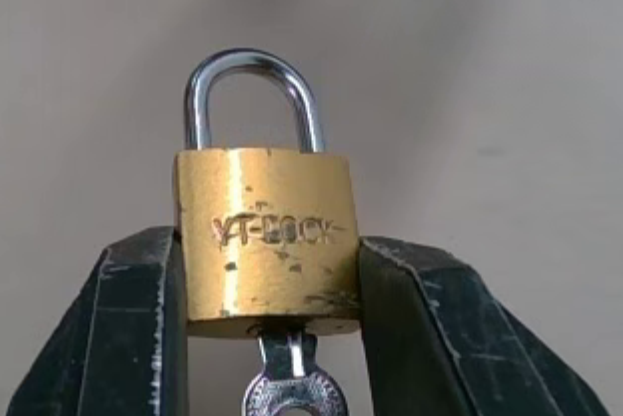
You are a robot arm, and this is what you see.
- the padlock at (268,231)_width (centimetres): 2.3
